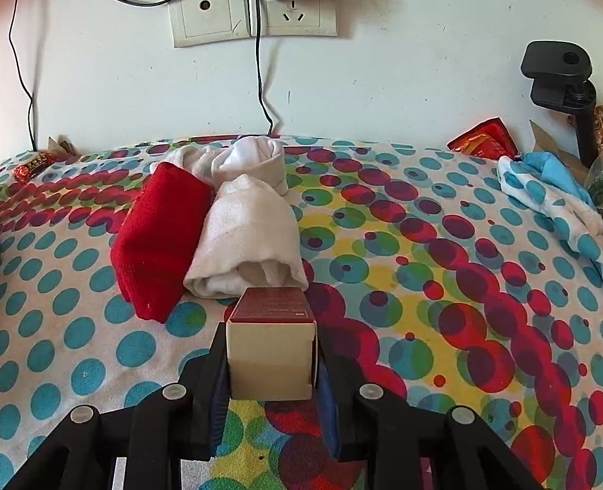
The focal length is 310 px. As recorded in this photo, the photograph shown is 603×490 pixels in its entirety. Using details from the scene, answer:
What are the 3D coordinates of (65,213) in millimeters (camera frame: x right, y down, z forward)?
(-230, -33, 241)

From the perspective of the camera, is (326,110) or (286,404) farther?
(326,110)

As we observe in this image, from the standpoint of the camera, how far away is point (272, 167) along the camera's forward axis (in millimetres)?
217

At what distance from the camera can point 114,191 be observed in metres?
0.266

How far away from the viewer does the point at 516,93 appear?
26.2 cm

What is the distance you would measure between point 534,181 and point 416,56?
0.166 meters

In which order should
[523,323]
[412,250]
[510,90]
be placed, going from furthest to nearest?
[510,90] > [412,250] > [523,323]

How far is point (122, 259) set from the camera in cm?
14.8

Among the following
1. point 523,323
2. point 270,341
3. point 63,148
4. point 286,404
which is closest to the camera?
point 270,341

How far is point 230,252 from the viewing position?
147mm

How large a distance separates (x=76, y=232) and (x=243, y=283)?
0.597 ft

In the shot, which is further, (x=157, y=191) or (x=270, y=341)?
(x=157, y=191)

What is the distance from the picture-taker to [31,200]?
0.880 ft

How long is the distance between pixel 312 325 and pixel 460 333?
107 millimetres

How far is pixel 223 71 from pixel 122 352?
28.4 cm

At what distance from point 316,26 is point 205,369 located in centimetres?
29.6

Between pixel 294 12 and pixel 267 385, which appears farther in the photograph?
pixel 294 12

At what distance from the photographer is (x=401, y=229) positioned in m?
0.218

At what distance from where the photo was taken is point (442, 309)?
0.544 ft

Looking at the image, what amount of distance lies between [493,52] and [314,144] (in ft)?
0.760

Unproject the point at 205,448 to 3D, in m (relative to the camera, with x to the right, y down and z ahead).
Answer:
(-0.022, 0.050, 0.062)

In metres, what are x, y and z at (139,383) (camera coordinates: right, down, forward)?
(-0.081, 0.070, 0.131)

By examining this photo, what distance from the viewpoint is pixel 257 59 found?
0.276m
